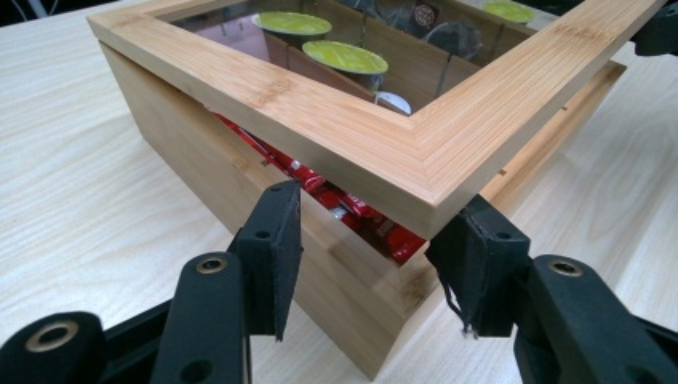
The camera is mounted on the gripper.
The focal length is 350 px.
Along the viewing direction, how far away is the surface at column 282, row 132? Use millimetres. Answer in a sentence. Looking through the camera, the surface at column 282, row 132 is about 91 millimetres away.
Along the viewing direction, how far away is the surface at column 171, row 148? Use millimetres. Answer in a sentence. Looking through the camera, the surface at column 171, row 148 is about 206 millimetres away.
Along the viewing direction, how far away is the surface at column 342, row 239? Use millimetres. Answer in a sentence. Looking through the camera, the surface at column 342, row 239 is about 118 millimetres away.
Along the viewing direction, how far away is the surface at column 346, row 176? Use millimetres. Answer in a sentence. Looking through the camera, the surface at column 346, row 176 is about 82 millimetres away.
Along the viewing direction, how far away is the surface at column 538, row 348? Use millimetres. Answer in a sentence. Looking through the camera, the surface at column 538, row 348 is about 64 millimetres away.
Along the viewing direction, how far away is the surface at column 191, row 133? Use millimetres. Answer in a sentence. Looking through the camera, the surface at column 191, row 133 is about 164 millimetres away.
